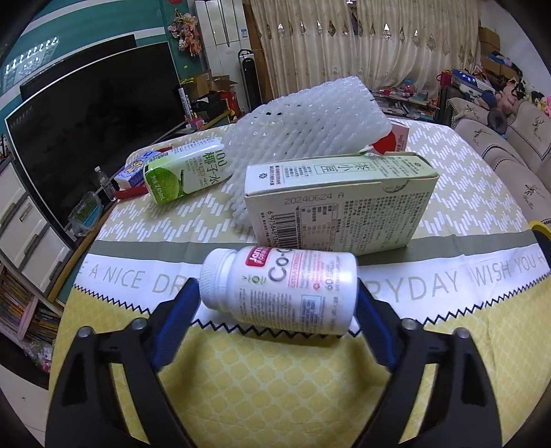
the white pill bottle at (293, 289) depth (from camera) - 4 inches
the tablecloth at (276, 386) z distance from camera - 4 inches
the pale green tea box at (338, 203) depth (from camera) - 4 inches
